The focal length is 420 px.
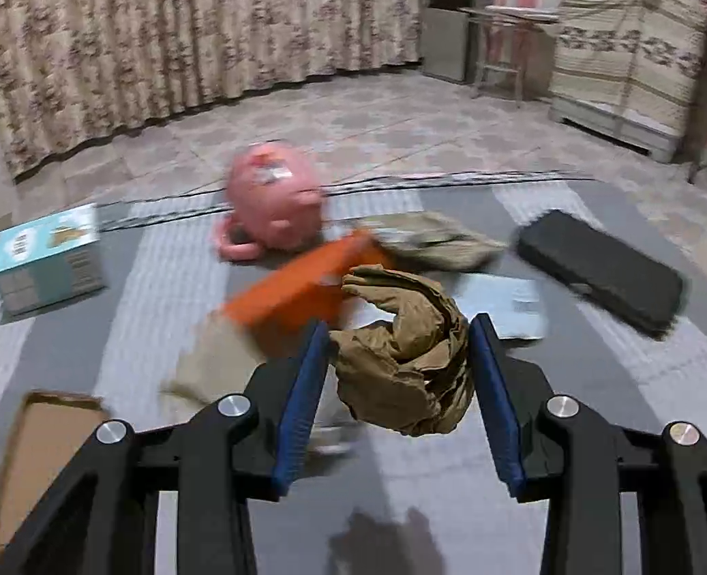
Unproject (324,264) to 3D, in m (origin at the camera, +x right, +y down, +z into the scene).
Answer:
(-0.017, -0.014, 0.255)

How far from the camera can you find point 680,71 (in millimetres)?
1273

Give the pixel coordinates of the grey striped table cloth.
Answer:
[76,356]

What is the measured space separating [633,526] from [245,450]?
20.7cm

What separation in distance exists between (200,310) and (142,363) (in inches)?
2.37

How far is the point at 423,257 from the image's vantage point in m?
0.27

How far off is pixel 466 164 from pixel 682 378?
1.44 m

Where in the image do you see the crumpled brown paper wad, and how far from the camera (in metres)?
[408, 352], 0.109 metres

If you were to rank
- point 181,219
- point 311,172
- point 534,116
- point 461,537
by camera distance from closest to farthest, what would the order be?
point 461,537
point 311,172
point 181,219
point 534,116

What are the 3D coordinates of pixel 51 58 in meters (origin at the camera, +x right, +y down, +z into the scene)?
(-1.472, -0.980, 1.380)

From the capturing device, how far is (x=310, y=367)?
9.8cm

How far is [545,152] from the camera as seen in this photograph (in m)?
1.63

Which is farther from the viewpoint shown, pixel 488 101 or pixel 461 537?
pixel 488 101

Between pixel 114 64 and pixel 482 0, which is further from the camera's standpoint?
pixel 482 0

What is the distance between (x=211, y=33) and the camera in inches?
72.82

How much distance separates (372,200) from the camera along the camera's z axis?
0.40 meters

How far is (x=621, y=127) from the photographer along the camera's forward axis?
5.407ft

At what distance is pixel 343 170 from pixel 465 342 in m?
1.47

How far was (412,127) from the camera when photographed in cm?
184.0
